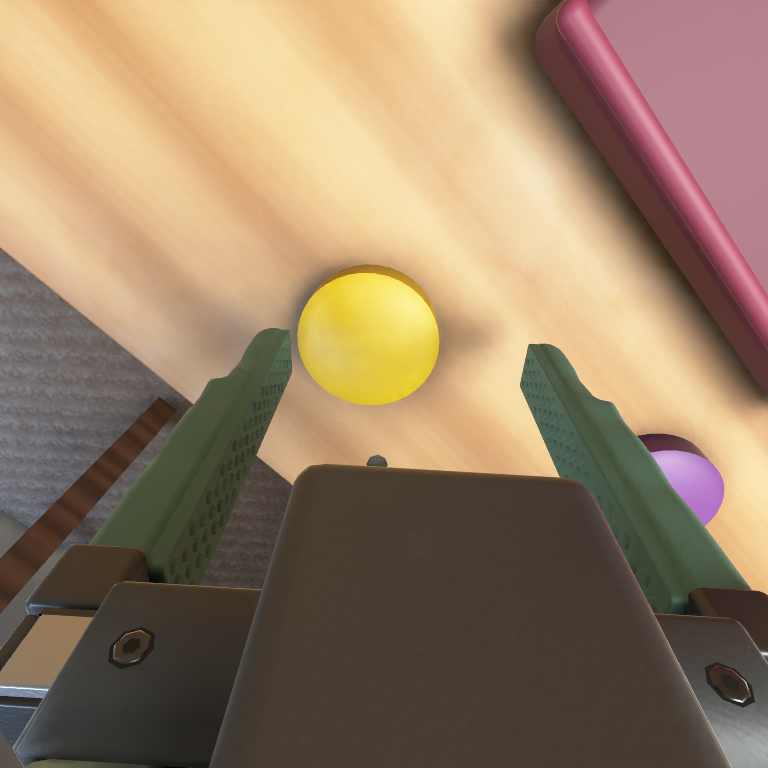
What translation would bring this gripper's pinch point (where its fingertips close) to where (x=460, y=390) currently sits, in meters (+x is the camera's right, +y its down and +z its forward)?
(0.025, 0.012, 0.043)

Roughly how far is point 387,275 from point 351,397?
52 mm

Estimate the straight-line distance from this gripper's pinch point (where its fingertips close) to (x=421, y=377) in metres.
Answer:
0.027

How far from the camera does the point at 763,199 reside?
133 mm

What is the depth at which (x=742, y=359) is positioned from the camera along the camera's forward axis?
0.615ft

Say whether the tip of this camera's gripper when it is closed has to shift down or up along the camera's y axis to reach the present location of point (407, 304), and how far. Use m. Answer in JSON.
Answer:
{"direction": "up", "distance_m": 0.020}

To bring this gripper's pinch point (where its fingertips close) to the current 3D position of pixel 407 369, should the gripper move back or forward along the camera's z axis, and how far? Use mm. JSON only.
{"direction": "forward", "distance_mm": 23}

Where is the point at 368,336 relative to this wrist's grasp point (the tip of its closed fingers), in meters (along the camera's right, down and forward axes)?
(-0.014, -0.009, 0.017)

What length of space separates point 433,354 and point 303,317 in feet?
0.172

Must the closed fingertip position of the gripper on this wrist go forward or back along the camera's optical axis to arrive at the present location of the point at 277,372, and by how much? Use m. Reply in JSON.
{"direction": "back", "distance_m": 0.020}

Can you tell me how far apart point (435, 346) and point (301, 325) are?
53 millimetres

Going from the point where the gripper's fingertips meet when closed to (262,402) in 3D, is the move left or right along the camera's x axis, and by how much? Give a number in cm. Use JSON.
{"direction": "left", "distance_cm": 4.1}

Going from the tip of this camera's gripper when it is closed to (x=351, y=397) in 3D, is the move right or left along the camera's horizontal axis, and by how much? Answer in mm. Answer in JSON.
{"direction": "left", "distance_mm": 22}

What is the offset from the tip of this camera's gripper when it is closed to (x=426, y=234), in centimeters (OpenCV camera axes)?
(0.8, -4.7, 1.4)

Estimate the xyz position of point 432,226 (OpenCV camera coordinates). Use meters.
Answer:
(0.018, -0.059, 0.181)

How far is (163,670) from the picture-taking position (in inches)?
2.06

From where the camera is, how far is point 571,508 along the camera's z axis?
1.82 inches

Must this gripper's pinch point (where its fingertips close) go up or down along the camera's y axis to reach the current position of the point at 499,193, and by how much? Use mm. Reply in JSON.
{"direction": "up", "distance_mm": 60}

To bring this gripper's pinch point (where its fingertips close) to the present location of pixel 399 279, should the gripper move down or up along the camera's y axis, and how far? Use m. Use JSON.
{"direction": "up", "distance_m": 0.030}

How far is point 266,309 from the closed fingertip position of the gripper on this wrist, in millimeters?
69
